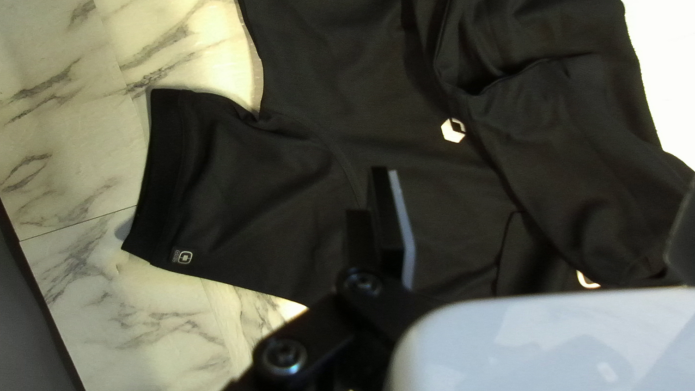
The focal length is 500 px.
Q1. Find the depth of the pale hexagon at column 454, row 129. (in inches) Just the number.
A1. 17

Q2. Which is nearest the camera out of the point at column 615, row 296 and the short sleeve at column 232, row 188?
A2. point at column 615, row 296

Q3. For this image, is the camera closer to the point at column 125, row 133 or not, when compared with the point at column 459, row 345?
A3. no

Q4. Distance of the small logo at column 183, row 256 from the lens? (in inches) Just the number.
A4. 18

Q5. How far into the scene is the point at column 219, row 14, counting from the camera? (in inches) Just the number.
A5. 16

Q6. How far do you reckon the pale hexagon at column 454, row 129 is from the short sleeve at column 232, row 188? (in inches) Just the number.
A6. 8

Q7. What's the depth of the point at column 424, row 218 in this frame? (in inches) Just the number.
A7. 17

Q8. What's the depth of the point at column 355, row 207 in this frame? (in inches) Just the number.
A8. 17

